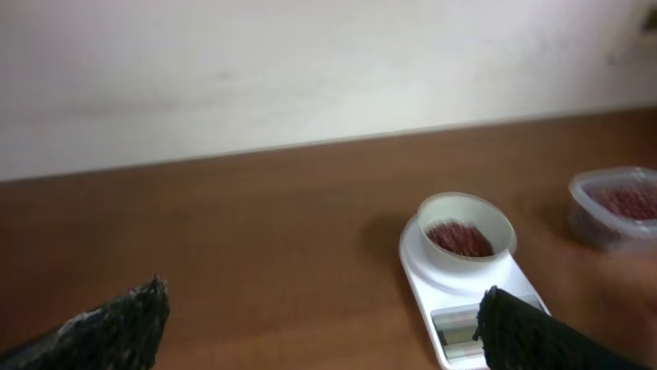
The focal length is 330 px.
<question>For the bowl at [448, 207], is its width over 7.2 cm?
(A) Yes (B) No</question>
<answer>(A)</answer>
<question>I'd like to know the distance between the scale at [448, 288] and the bowl at [448, 207].
(A) 22.7 cm (B) 11.7 cm</question>
<answer>(B)</answer>
<question>What's the range from the camera to the scale at [448, 288]?
(A) 395.9 cm (B) 42.3 cm (C) 89.2 cm (D) 187.9 cm</question>
<answer>(B)</answer>
